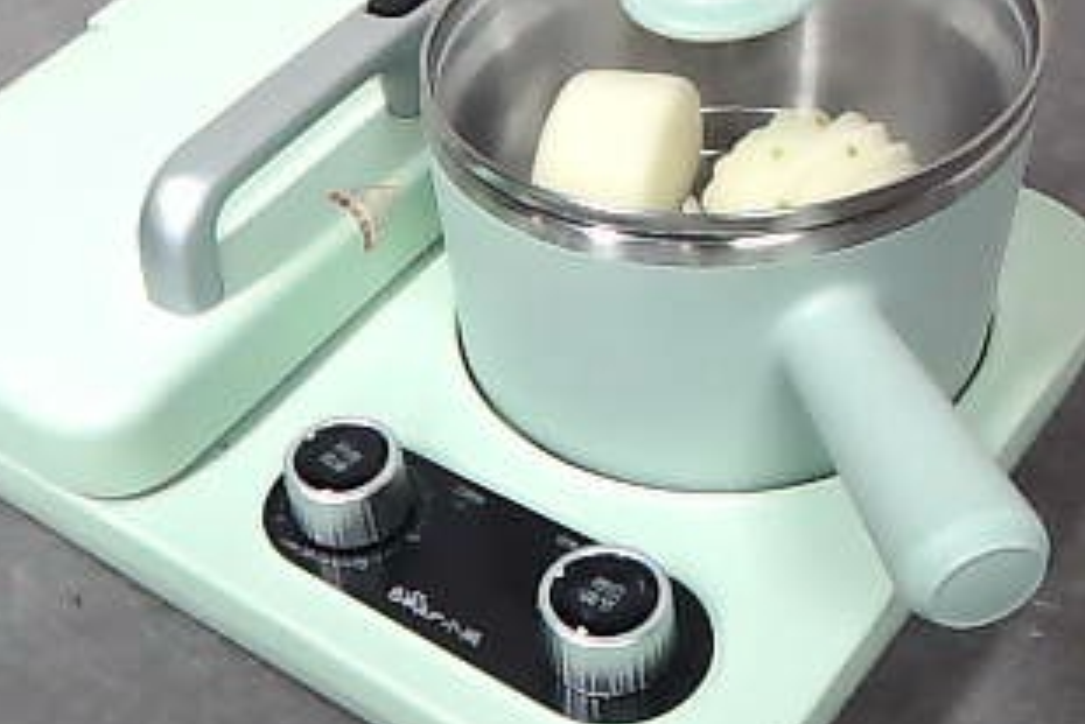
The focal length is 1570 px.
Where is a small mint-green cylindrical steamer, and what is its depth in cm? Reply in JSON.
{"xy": [677, 348], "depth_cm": 38.7}
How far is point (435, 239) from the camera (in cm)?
51.2
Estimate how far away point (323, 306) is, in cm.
47.9
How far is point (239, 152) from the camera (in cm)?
44.9
